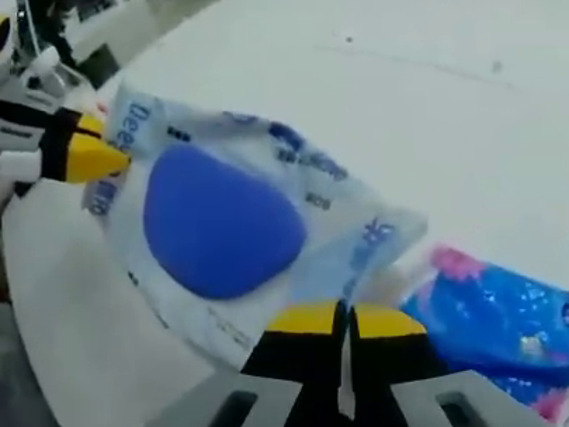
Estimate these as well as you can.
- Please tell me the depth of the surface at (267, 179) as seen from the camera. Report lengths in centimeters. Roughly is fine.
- 16 cm
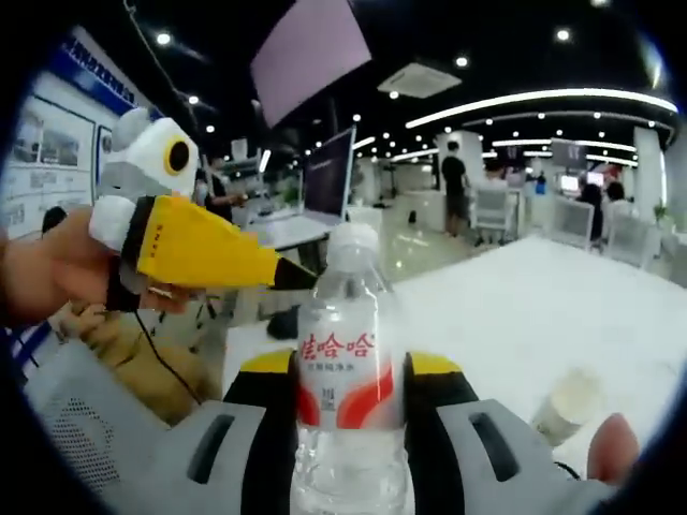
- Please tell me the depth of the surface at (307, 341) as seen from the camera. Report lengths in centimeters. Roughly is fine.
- 9 cm
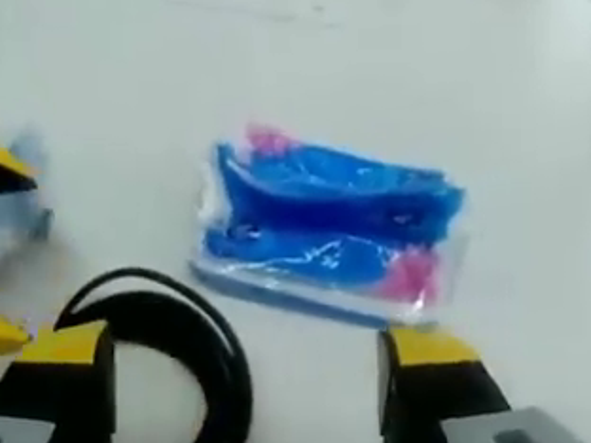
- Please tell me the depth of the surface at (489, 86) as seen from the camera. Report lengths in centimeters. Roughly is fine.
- 34 cm
